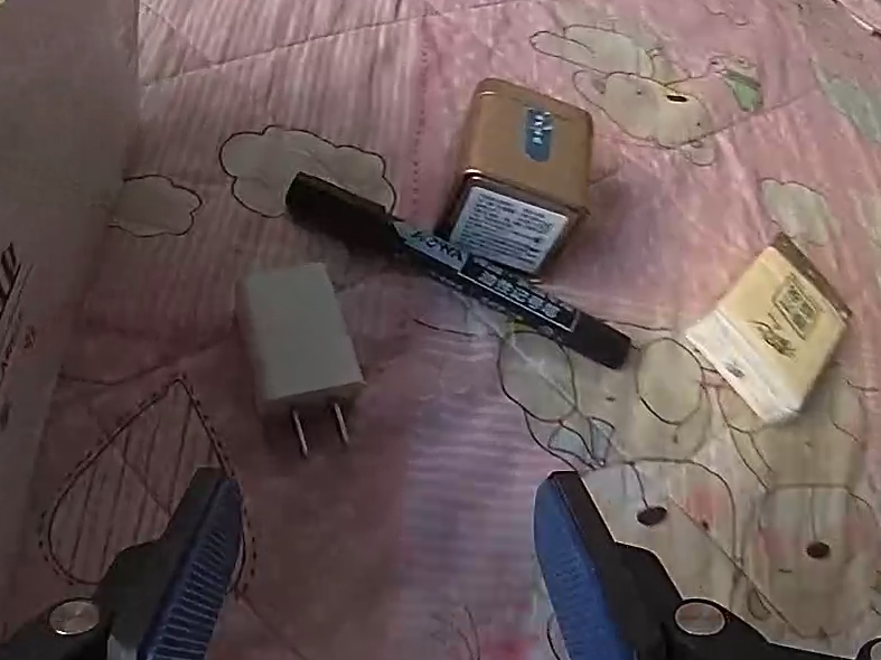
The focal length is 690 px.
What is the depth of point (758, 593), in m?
0.212
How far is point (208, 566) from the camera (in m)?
0.099
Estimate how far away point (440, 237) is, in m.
0.248
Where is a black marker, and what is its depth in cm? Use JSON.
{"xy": [320, 207], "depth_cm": 23.9}
